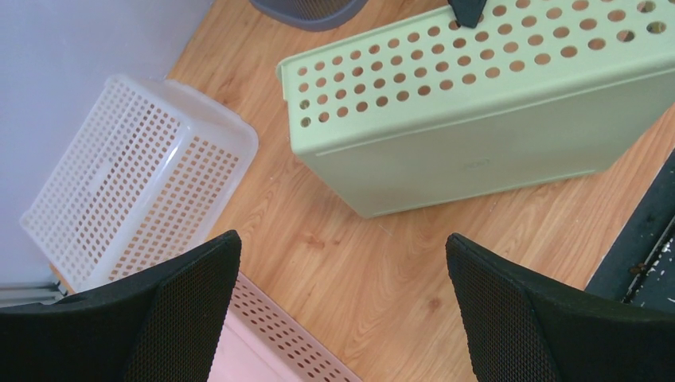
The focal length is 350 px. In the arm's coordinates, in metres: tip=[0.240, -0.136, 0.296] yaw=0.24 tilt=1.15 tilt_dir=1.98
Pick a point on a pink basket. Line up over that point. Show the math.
Pink basket: pixel (271, 350)
Spot straight below the gripper: (427, 267)
Gap right in the picture ≈ -0.156 m
Gap up in the picture ≈ -0.092 m
Picture right, in the arm's axes = (cos(yaw), sin(yaw)) = (cos(0.24), sin(0.24)) = (0.971, 0.238)
Picture up, in the arm's axes = (-sin(yaw), cos(yaw)) = (-0.238, 0.971)
Move = gap right × picture right + gap up × picture up = -0.156 × (0.971, 0.238) + (-0.092) × (-0.238, 0.971) = (-0.130, -0.126) m
New position = tip + move = (0.240, -0.136) + (-0.130, -0.126) = (0.110, -0.262) m
Distance to move = √((-0.130)² + (-0.126)²) = 0.181 m
Lined up before the move (within 0.02 m)? 0.181 ≥ 0.02, so no
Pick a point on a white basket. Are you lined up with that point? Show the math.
White basket: pixel (130, 203)
Spot straight below the gripper: (427, 267)
Gap right in the picture ≈ -0.364 m
Gap up in the picture ≈ 0.074 m
Picture right, in the arm's axes = (cos(yaw), sin(yaw)) = (cos(0.24), sin(0.24)) = (0.971, 0.238)
Picture up, in the arm's axes = (-sin(yaw), cos(yaw)) = (-0.238, 0.971)
Move = gap right × picture right + gap up × picture up = -0.364 × (0.971, 0.238) + 0.074 × (-0.238, 0.971) = (-0.371, -0.015) m
New position = tip + move = (0.240, -0.136) + (-0.371, -0.015) = (-0.131, -0.151) m
Distance to move = √((-0.371)² + (-0.015)²) = 0.371 m
Lined up (within 0.02 m)? 0.371 ≥ 0.02, so no
